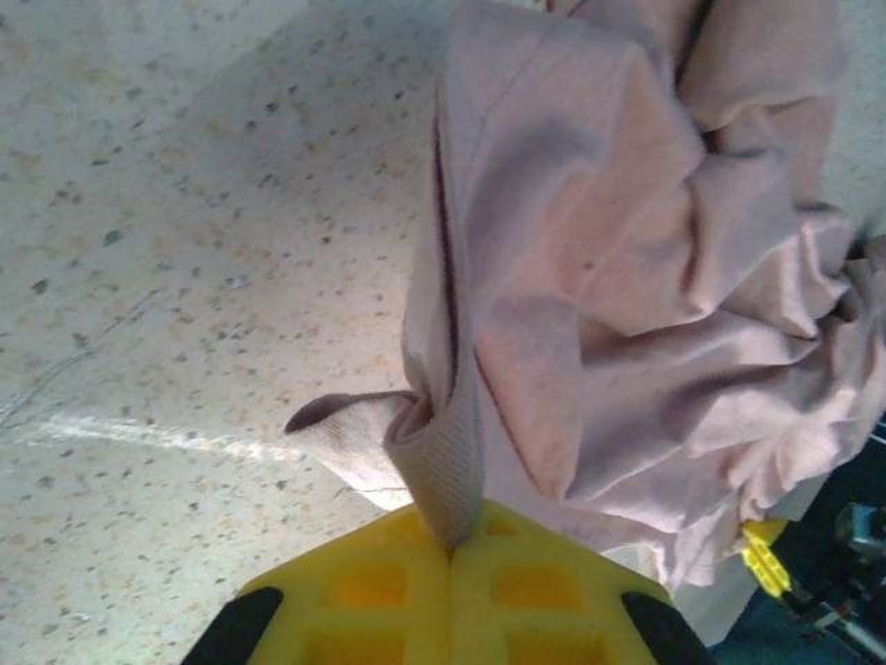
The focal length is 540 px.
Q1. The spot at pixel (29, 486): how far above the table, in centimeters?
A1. 0.0 cm

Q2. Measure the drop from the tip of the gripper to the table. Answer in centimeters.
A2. 9.0 cm

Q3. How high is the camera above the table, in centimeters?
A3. 14.4 cm

